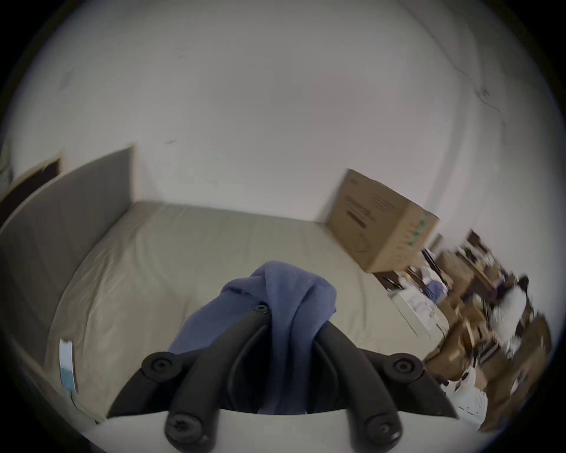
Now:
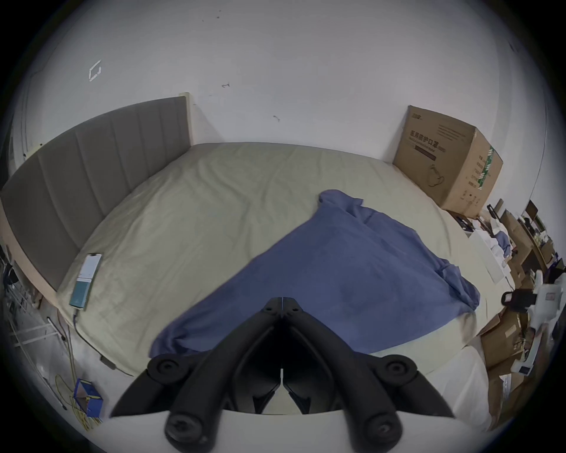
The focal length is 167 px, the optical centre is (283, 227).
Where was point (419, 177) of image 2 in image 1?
[348, 241]
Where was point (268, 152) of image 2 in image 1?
[202, 226]
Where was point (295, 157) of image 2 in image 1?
[226, 234]
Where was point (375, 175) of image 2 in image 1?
[302, 249]
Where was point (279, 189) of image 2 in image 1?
[207, 285]
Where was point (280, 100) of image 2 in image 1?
[219, 165]
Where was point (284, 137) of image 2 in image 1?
[220, 202]
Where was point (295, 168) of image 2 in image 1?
[224, 251]
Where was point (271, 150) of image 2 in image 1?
[206, 221]
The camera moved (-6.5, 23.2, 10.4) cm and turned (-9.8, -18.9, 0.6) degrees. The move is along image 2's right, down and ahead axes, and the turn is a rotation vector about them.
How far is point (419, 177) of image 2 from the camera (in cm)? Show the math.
In image 1: (348, 241)
Lens distortion: too large to triangulate
Depth by eye ≈ 79.3 cm
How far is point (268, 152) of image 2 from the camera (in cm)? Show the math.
In image 1: (202, 226)
Lens distortion: too large to triangulate
Depth by eye ≈ 81.5 cm
